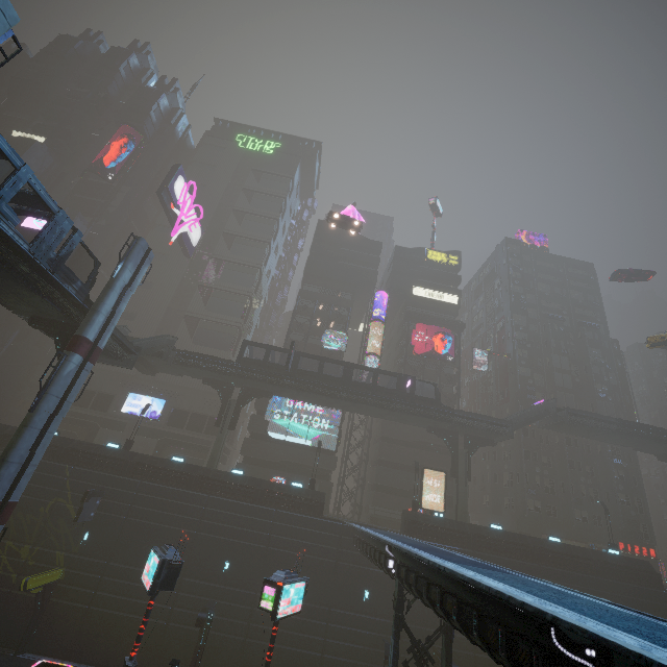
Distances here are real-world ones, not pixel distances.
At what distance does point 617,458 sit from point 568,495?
9789 millimetres

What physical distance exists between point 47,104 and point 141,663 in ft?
321

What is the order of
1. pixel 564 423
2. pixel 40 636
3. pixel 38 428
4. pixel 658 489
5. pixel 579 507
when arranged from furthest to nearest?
1. pixel 658 489
2. pixel 579 507
3. pixel 564 423
4. pixel 40 636
5. pixel 38 428

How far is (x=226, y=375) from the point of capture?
117 ft

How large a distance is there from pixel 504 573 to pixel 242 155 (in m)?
79.1

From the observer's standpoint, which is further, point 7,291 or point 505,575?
point 7,291

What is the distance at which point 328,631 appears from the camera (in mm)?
26031

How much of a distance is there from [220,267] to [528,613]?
194 feet

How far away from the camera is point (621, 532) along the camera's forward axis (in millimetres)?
40938

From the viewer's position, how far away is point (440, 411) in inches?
1385

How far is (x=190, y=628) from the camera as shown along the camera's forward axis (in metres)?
25.2

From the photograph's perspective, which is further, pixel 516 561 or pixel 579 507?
pixel 579 507

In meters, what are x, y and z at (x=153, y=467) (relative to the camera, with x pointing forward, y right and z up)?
(30.30, -16.33, -12.17)

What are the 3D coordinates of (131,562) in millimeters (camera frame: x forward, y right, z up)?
(26734, -16166, -18338)

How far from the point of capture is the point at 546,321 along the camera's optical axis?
176 feet

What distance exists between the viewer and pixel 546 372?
51.1 metres

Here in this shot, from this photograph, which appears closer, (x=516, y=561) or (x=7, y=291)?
(x=7, y=291)

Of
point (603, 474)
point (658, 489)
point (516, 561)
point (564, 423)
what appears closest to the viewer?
point (516, 561)

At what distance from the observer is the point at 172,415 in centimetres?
4638

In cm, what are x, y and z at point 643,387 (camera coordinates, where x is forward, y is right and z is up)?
(7781, 7234, -1252)

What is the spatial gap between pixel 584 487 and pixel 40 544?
190 feet

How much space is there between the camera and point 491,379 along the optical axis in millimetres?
55188

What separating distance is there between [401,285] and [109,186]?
56.9m
